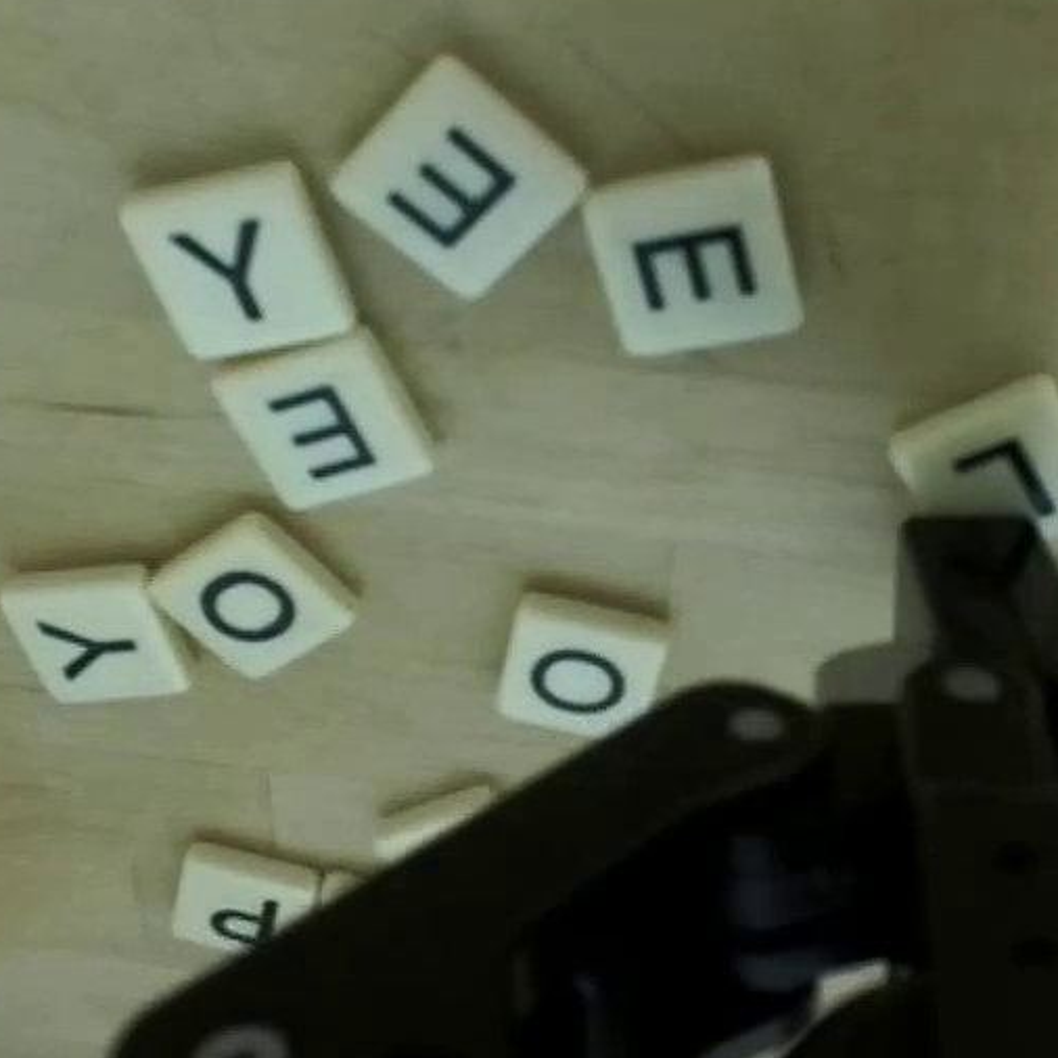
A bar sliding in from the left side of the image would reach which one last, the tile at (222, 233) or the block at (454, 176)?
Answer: the block
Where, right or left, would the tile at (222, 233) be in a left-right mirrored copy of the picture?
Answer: right
